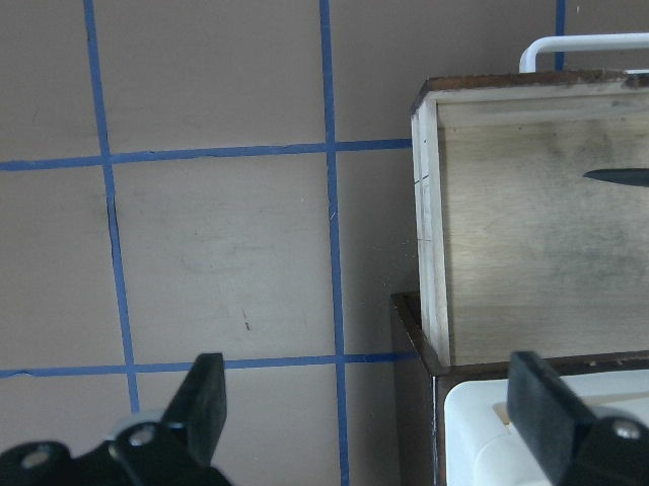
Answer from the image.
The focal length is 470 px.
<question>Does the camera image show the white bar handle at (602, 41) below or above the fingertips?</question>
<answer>In the camera image, the white bar handle at (602, 41) is above the fingertips.</answer>
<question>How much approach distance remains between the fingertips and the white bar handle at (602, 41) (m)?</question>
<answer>Roughly 0.237 m ahead of the tips.</answer>
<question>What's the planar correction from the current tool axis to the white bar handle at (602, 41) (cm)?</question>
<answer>Shift 18.7 cm to the right and 14.6 cm up.</answer>
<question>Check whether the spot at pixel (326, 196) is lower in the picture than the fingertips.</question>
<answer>No.</answer>
